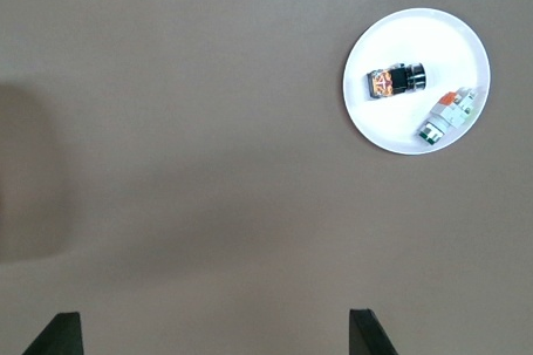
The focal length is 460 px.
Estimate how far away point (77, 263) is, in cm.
66.4
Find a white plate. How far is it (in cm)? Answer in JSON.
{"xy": [425, 35], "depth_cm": 57.9}
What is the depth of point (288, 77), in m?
0.601
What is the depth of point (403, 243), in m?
0.633
